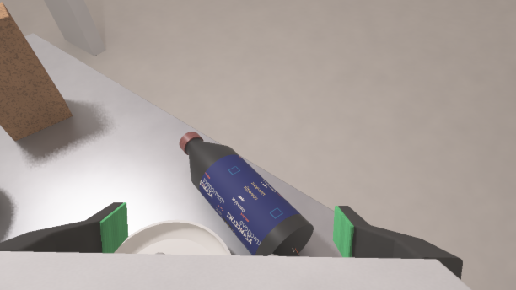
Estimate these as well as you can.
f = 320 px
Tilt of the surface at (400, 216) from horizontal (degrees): 0
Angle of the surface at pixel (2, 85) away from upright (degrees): 0
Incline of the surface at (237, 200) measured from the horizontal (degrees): 28
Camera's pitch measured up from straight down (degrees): 43
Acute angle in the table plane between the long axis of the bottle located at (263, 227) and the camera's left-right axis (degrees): 51
